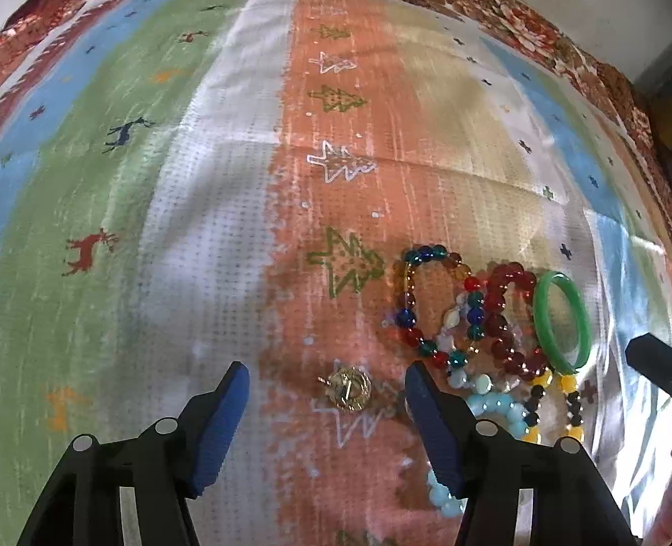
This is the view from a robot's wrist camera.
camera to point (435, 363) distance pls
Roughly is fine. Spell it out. One hundred forty-three millimetres.
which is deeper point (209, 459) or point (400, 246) Point (400, 246).
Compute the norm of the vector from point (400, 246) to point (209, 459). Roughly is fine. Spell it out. One hundred thirty-eight millimetres.
